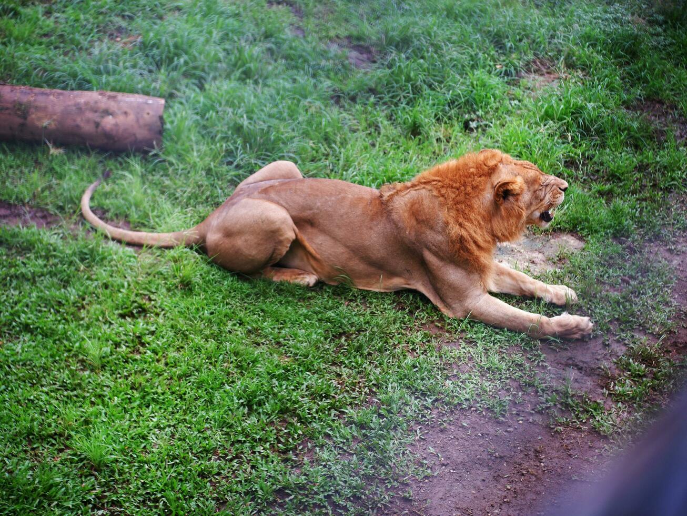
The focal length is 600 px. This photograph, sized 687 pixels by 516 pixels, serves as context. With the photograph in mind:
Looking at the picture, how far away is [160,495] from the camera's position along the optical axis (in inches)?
134

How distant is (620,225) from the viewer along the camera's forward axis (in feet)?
16.3

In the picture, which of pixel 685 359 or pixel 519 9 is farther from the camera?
pixel 519 9

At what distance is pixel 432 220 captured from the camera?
445 centimetres

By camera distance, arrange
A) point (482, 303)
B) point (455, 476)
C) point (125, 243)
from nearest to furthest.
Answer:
1. point (455, 476)
2. point (482, 303)
3. point (125, 243)

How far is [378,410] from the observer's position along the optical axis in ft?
12.5

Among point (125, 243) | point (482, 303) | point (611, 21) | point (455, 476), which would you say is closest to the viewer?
point (455, 476)

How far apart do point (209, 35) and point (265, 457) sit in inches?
211

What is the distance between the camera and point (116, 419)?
3846 millimetres

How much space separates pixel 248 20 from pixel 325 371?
5034 millimetres

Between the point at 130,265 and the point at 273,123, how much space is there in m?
2.10

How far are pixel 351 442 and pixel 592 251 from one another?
2558mm

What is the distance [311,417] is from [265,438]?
31 cm

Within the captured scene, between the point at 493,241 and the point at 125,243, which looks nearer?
the point at 493,241

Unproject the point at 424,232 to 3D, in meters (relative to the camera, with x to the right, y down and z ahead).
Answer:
(0.60, -0.19, 4.48)

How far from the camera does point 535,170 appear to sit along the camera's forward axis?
4.49 m

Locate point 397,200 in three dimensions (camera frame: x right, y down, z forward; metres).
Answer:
(0.42, -0.44, 4.63)

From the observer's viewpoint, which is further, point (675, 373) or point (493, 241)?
point (493, 241)

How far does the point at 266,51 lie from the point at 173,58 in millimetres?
1082

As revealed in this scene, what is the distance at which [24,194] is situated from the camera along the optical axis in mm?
5789

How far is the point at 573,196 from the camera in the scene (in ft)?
17.2

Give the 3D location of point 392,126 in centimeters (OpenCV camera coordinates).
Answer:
(50, -136, 620)

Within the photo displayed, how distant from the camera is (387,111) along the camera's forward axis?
632 centimetres
